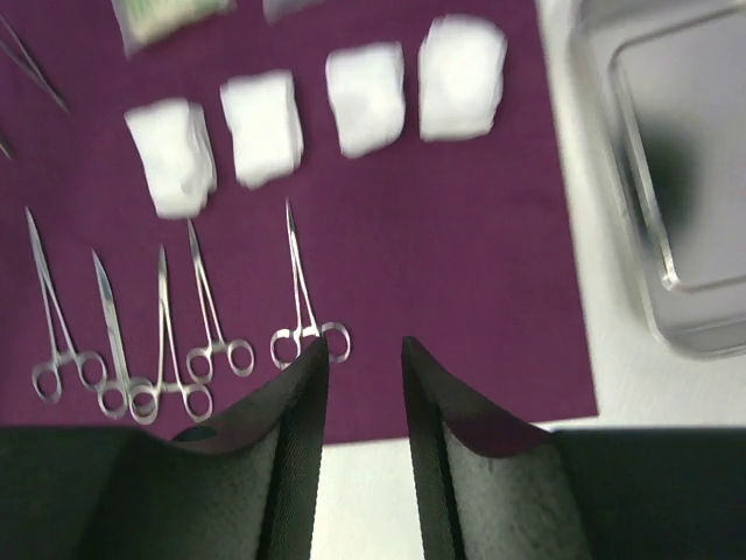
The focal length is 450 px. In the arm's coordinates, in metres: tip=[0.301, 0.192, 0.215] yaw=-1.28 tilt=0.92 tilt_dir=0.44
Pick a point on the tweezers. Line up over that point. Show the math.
Tweezers: at (21, 58)
Going straight down, the gripper lands at: (415, 315)
Error right in the picture ≈ -0.335 m
Error up in the picture ≈ 0.218 m
Picture right, in the arm's axes = (cos(yaw), sin(yaw)) = (cos(-1.28), sin(-1.28)) = (0.287, -0.958)
Picture up, in the arm's axes = (-sin(yaw), cos(yaw)) = (0.958, 0.287)
Move = error right * picture right + error up * picture up = -0.335 * (0.287, -0.958) + 0.218 * (0.958, 0.287) = (0.113, 0.383) m
New position = tip + move = (0.301, 0.192) + (0.113, 0.383) = (0.414, 0.575) m
Distance to move = sqrt(0.113^2 + 0.383^2) = 0.399 m
Lined up before the move (within 0.02 m)? 0.399 >= 0.02, so no
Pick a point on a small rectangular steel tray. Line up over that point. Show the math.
Small rectangular steel tray: at (659, 64)
Going straight down, the gripper lands at: (415, 315)
Error right in the picture ≈ 0.164 m
Error up in the picture ≈ 0.167 m
Picture right, in the arm's axes = (cos(yaw), sin(yaw)) = (cos(-1.28), sin(-1.28)) = (0.287, -0.958)
Picture up, in the arm's axes = (-sin(yaw), cos(yaw)) = (0.958, 0.287)
Move = error right * picture right + error up * picture up = 0.164 * (0.287, -0.958) + 0.167 * (0.958, 0.287) = (0.207, -0.109) m
New position = tip + move = (0.301, 0.192) + (0.207, -0.109) = (0.508, 0.083) m
Distance to move = sqrt(0.207^2 + (-0.109)^2) = 0.234 m
Lined up before the move (within 0.02 m)? 0.234 >= 0.02, so no
